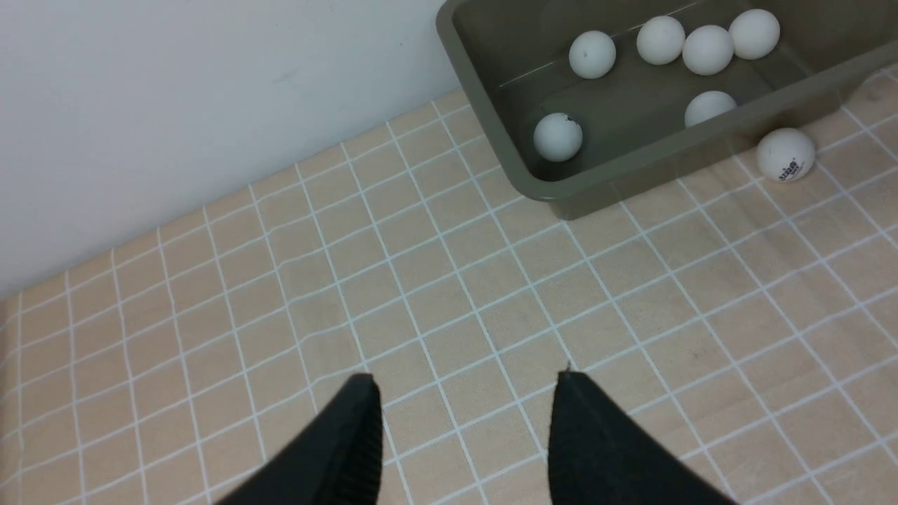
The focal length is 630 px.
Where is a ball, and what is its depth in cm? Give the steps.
Position in the image: (591, 55)
Opposite edges: (592, 31), (592, 78)
Apparent span = 78 - 31 = 47 px
Physical span ≈ 4.0 cm
Depth = focal length · physical span / apparent span = 630 · 4.0 / 47 = 53.6 cm
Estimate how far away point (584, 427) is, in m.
0.093
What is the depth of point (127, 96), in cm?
49.8
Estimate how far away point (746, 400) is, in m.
0.421
